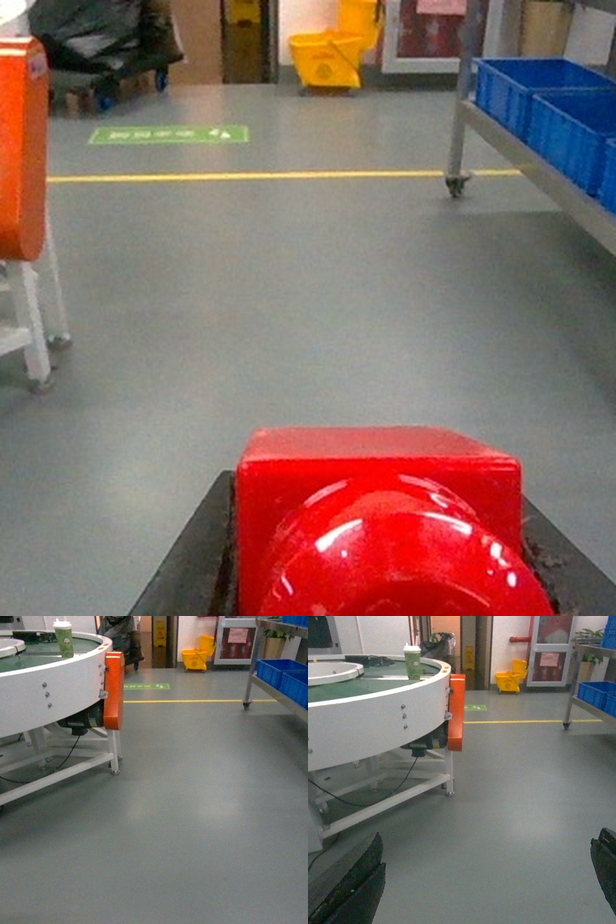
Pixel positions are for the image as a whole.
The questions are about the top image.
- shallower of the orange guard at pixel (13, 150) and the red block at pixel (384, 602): the red block
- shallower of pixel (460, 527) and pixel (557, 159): pixel (460, 527)
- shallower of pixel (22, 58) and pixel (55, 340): pixel (22, 58)
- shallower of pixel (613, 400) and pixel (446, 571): pixel (446, 571)
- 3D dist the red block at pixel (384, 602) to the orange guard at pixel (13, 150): 155 centimeters
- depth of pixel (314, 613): 6 centimeters
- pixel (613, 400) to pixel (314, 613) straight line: 195 centimeters
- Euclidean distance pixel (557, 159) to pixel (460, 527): 225 centimeters
